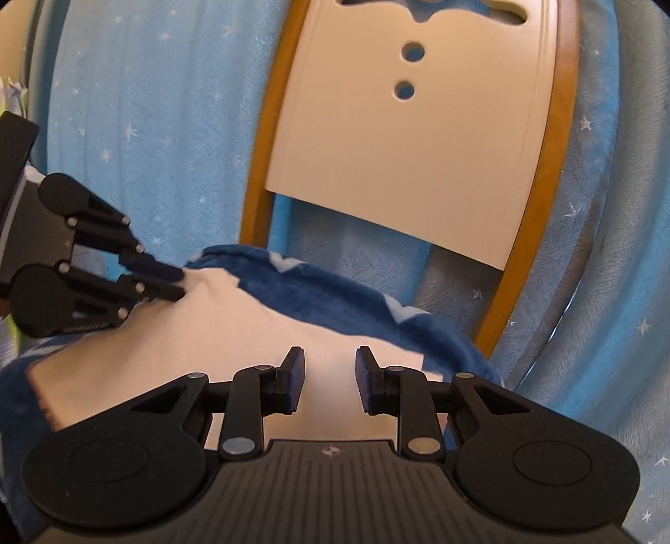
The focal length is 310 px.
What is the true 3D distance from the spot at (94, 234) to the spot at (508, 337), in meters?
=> 0.454
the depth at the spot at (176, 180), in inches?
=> 17.7
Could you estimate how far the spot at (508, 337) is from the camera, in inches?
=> 14.1
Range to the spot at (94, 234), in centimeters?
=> 17.4
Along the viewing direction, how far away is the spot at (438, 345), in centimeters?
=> 31.0
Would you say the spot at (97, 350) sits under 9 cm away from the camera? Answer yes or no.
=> No.
